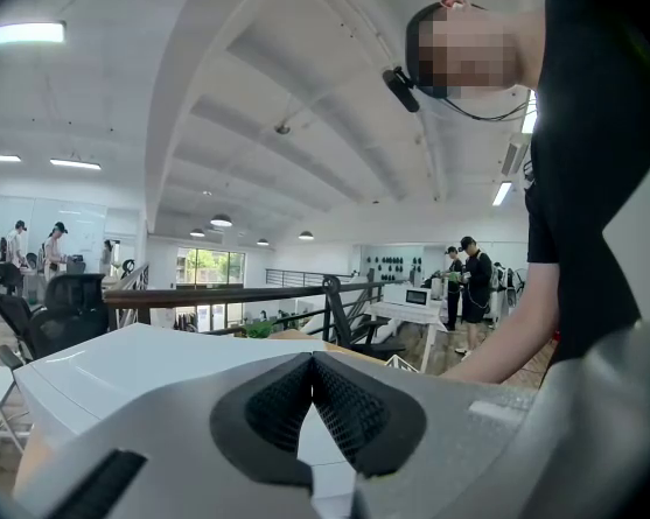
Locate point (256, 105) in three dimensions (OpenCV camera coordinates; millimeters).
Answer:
(-1023, -2405, 2109)

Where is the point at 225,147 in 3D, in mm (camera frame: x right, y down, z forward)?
(-2045, -2383, 3029)

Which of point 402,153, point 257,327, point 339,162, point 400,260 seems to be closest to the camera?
point 257,327

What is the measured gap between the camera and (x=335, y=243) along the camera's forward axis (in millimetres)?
5974

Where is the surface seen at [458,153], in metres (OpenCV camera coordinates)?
(2.550, -2.020, 2.660)

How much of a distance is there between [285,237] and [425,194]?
5072 millimetres

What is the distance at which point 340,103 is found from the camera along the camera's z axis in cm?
210.1

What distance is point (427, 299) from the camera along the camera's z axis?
194.3cm

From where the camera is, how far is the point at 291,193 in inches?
198.66

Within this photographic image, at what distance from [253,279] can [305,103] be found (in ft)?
18.16

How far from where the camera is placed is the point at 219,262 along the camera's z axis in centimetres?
591.6

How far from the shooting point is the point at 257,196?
5.23m

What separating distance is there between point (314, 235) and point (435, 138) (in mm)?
4706

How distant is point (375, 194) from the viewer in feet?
17.59

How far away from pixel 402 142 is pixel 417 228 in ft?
8.97

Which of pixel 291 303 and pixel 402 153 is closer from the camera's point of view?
pixel 402 153

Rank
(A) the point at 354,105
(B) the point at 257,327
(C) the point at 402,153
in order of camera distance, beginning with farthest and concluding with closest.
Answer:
(C) the point at 402,153
(A) the point at 354,105
(B) the point at 257,327

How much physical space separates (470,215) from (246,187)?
20.879 feet

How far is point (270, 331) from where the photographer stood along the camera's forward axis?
79.4 centimetres

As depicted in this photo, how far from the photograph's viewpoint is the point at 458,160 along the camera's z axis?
9.391ft

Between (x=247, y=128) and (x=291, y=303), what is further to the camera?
(x=291, y=303)

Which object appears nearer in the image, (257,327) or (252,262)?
(257,327)

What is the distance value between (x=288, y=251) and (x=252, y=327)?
19.615 feet
